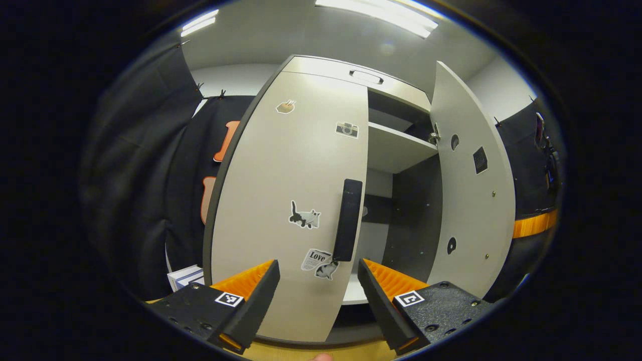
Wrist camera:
[request] What distance is the spot at 397,96 from the camera at?
[reply] 39.1 centimeters.
[request] What distance is the spot at 284,270 from the camera at?
[reply] 23.4 centimeters.
[request] What distance is the spot at 413,288 from the camera at?
[reply] 7.2 centimeters.
[request] What distance is the spot at 444,144 from the camera at?
[reply] 32.6 centimeters.
[request] What distance is the spot at 223,248 from the camera at?
[reply] 22.6 centimeters.
[request] What distance is the spot at 429,110 from the camera at?
[reply] 39.5 centimeters.
